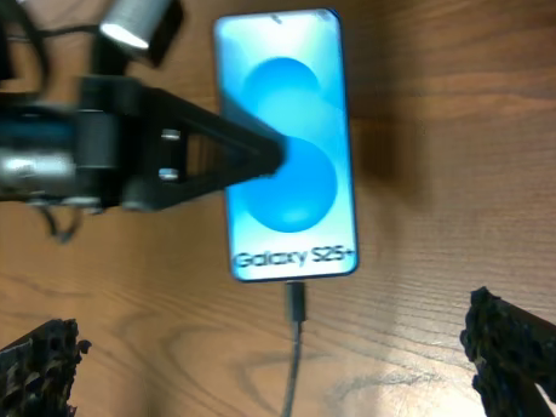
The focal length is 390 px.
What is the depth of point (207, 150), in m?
0.217
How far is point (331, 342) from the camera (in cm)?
32.3
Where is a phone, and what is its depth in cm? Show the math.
Position in the image: (278, 47)
Edges: (275, 12), (295, 278)
Apparent size = sqrt((295 - 275)^2 + (278 - 12)^2) = 267 px
True size: about 16.0 cm
Depth = focal length * true size / apparent size = 390 * 16.0 / 267 = 23.4 cm
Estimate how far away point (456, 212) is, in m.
0.270
